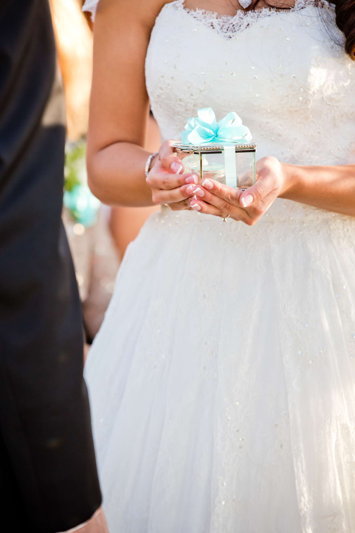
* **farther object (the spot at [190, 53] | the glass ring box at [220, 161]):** The spot at [190, 53]
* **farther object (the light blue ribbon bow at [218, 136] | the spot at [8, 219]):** The light blue ribbon bow at [218, 136]
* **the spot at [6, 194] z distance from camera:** 25 inches
